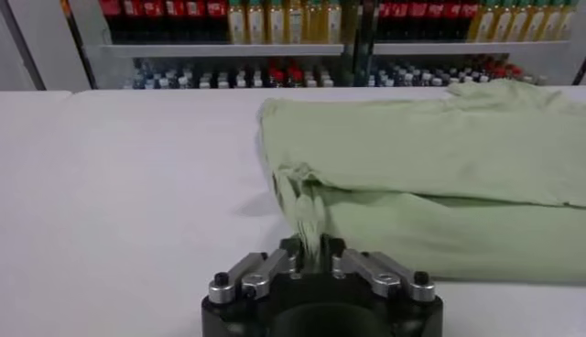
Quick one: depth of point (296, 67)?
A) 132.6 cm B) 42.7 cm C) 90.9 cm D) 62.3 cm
A) 132.6 cm
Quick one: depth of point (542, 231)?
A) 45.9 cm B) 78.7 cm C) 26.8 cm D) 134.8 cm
C) 26.8 cm
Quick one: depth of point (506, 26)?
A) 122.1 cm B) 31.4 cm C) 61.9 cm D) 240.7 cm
A) 122.1 cm
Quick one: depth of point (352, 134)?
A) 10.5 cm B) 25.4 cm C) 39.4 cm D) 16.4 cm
C) 39.4 cm
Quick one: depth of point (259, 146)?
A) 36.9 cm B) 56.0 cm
A) 36.9 cm
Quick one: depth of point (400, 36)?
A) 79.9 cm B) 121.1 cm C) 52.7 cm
B) 121.1 cm
